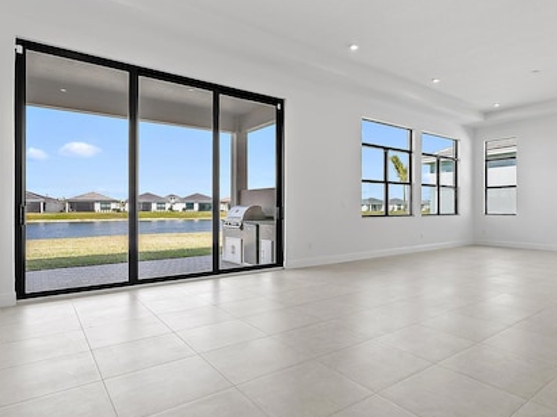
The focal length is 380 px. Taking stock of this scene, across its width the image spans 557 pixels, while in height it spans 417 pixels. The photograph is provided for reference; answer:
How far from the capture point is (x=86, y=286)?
494 cm

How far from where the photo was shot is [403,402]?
1.94 meters

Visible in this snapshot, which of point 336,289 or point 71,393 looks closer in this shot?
point 71,393

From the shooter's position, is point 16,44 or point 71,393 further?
point 16,44

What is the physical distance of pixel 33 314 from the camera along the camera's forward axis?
4.01 m

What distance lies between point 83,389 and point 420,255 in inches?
277

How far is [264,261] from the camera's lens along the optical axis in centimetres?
687

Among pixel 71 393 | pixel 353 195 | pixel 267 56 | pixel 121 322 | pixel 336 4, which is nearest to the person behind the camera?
pixel 71 393

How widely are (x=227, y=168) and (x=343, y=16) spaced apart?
2864 millimetres

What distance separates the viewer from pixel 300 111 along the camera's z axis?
21.8 feet

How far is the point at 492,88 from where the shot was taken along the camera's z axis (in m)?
7.38

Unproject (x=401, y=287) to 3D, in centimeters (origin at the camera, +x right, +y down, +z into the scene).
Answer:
(162, 103, 476)

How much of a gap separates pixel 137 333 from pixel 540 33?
6069mm

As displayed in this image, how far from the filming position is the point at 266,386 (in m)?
2.22

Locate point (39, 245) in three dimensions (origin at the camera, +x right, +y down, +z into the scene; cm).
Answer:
(-532, 86, 944)

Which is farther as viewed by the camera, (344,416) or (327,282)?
(327,282)

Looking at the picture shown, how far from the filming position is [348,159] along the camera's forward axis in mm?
7273

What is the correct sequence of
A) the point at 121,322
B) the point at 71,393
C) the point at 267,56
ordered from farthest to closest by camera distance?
the point at 267,56
the point at 121,322
the point at 71,393

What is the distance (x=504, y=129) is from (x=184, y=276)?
8.60 meters

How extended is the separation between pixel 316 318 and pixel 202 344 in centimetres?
108

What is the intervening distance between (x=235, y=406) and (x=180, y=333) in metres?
1.37

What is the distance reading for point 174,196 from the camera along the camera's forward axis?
6786mm

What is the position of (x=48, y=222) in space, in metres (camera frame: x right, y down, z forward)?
(-3.22, 0.21, 5.92)
